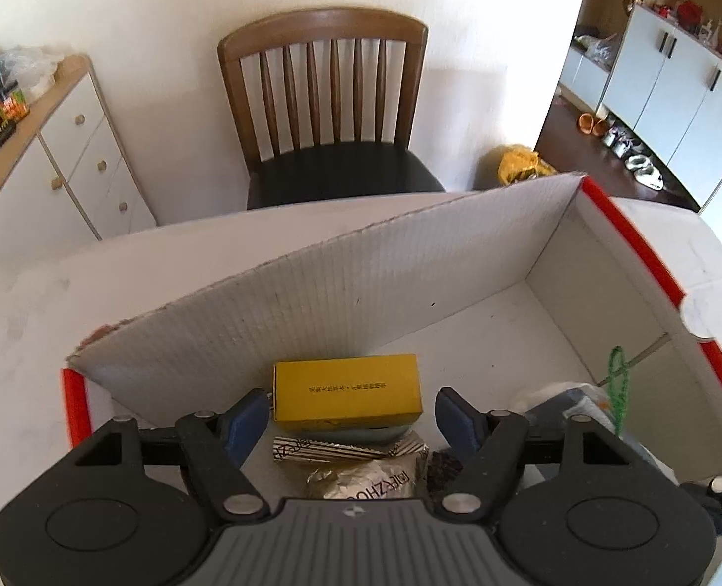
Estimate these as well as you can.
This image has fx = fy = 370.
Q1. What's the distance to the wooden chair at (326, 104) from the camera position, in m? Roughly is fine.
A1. I'd estimate 0.82 metres.

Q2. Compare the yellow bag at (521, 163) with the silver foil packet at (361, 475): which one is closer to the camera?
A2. Should be the silver foil packet.

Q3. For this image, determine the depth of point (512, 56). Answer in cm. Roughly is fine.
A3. Maybe 83 centimetres.

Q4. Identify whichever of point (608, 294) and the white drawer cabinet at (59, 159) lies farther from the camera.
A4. The white drawer cabinet at (59, 159) is more distant.

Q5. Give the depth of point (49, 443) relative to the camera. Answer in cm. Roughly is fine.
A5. Roughly 18 centimetres.

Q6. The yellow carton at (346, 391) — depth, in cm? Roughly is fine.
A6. The depth is 17 centimetres.

